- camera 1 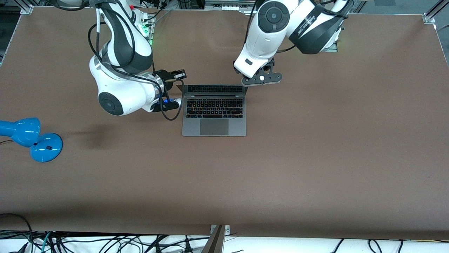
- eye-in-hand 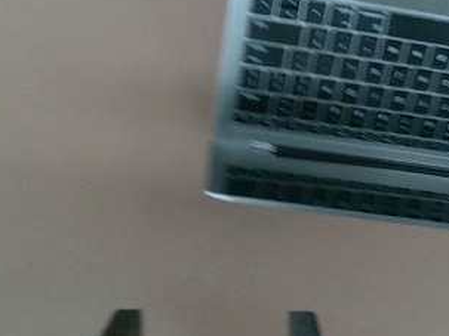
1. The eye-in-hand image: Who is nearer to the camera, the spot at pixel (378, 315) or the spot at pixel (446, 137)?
spot at pixel (446, 137)
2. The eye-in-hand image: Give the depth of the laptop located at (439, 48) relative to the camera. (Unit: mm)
411
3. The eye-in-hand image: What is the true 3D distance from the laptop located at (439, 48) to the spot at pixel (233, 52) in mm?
152
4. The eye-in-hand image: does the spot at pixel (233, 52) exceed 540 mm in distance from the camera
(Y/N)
N
